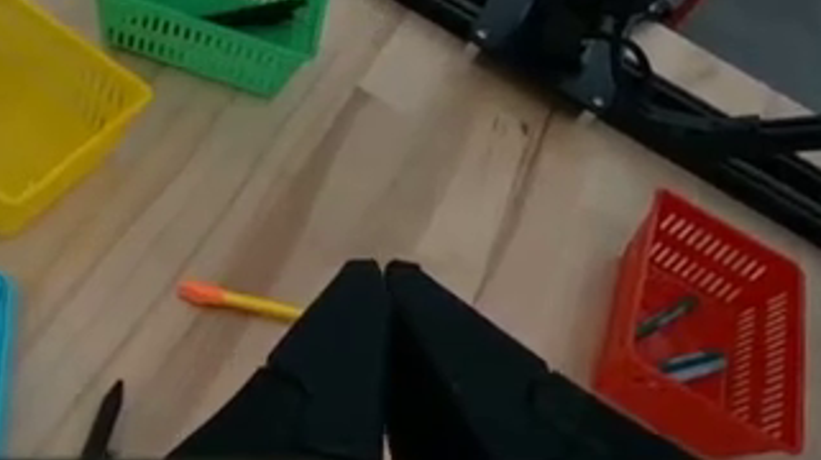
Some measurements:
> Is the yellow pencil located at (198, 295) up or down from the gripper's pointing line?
down
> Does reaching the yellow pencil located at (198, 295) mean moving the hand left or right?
left
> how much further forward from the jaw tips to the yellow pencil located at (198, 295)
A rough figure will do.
31 cm
